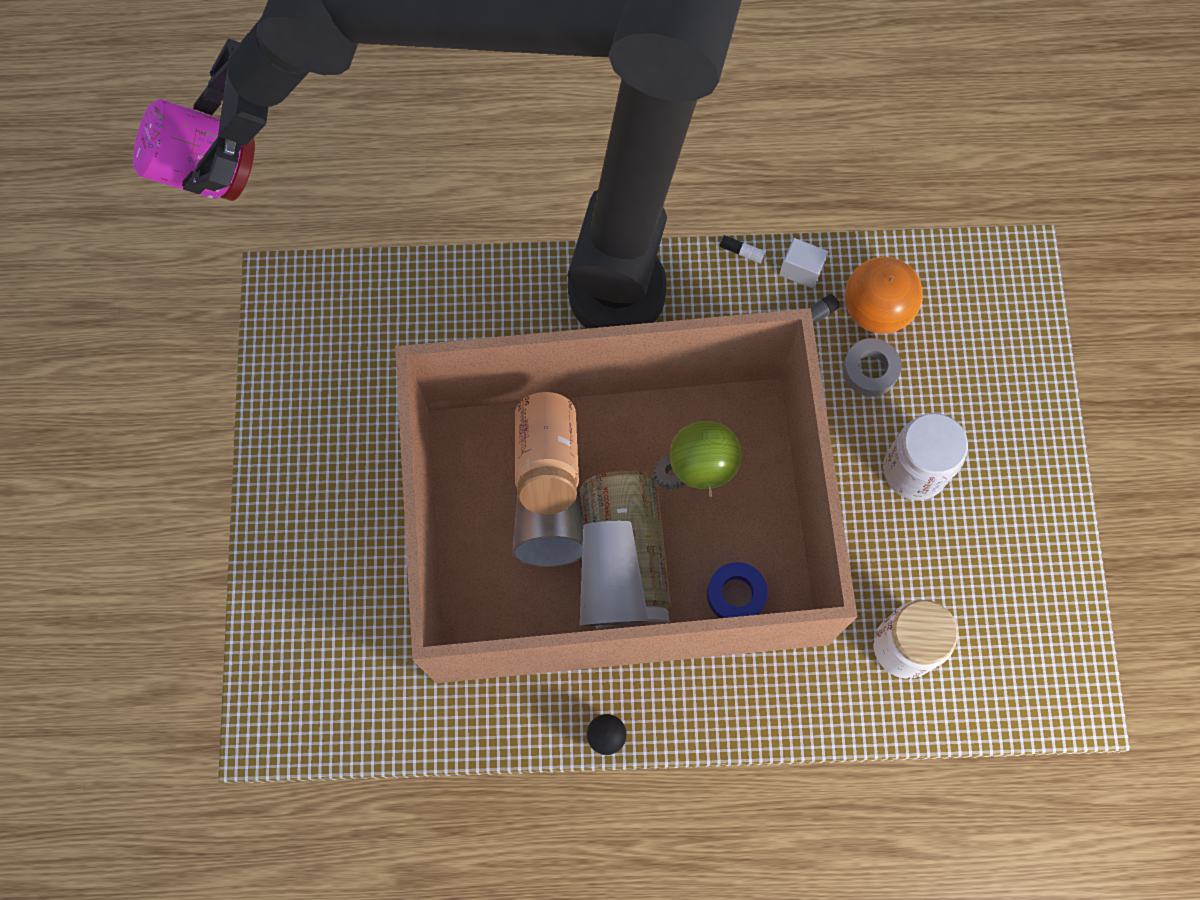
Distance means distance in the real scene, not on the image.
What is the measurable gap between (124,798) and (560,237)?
1.21m

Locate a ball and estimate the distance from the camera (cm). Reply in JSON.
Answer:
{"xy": [606, 734], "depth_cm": 131.6}

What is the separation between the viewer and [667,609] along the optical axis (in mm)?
1388

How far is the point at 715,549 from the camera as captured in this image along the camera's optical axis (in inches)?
55.35

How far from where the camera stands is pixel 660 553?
1343 mm

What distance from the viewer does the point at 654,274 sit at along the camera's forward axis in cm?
146.1

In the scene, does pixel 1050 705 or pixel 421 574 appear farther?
pixel 1050 705

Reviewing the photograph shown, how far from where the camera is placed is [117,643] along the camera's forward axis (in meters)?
2.26

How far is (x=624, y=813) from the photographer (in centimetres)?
217.8

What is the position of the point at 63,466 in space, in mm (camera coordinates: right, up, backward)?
(-931, -29, -2353)

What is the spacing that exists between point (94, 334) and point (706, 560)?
147.4 cm

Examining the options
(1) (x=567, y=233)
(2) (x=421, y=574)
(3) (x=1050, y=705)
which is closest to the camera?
(2) (x=421, y=574)

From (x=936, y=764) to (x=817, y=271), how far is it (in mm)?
1068

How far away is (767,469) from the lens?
1430 millimetres

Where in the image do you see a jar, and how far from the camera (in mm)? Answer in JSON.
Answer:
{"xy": [183, 147], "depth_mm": 1384}

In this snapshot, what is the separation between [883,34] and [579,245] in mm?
1483

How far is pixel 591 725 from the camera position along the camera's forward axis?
1.33 meters

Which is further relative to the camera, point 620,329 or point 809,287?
point 809,287

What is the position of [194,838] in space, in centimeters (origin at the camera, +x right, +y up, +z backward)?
(-65.0, -62.2, -217.1)
